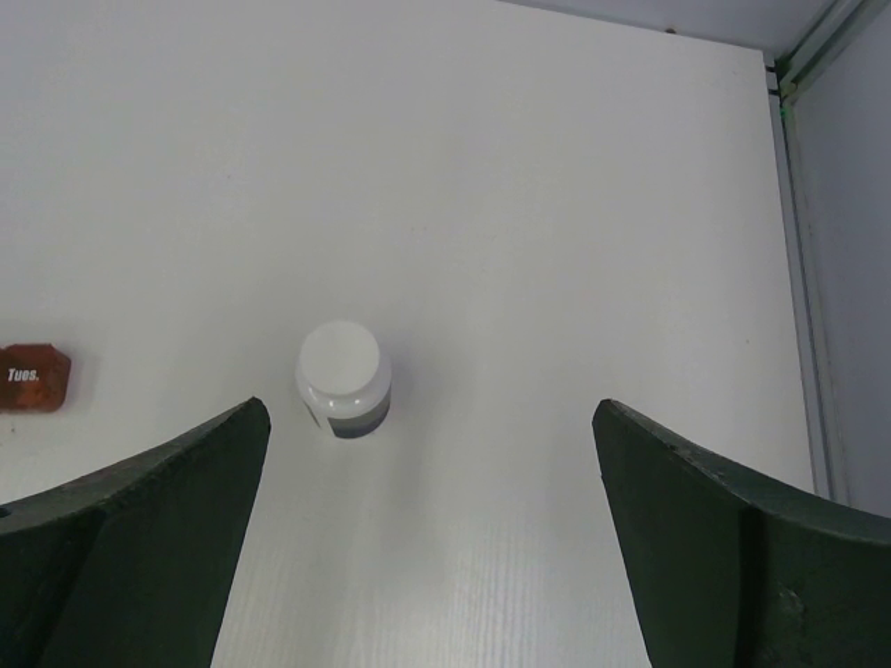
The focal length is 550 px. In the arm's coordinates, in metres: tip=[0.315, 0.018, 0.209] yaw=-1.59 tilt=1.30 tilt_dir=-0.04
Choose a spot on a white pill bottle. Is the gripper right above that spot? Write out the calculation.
White pill bottle: pixel (344, 375)
Where the gripper would land: (402, 505)
Offset right in the image ≈ -0.033 m
Offset up in the image ≈ 0.049 m
Image right, in the arm's axes = (cos(yaw), sin(yaw)) = (cos(-1.59), sin(-1.59)) = (-0.019, -1.000)
Image up, in the arm's axes = (-sin(yaw), cos(yaw)) = (1.000, -0.019)
Move = offset right × image right + offset up × image up = -0.033 × (-0.019, -1.000) + 0.049 × (1.000, -0.019) = (0.050, 0.032) m
New position = tip + move = (0.315, 0.018) + (0.050, 0.032) = (0.365, 0.050) m
Distance to move = √(0.050² + 0.032²) = 0.059 m
Lined up (within 0.02 m)? 0.059 ≥ 0.02, so no
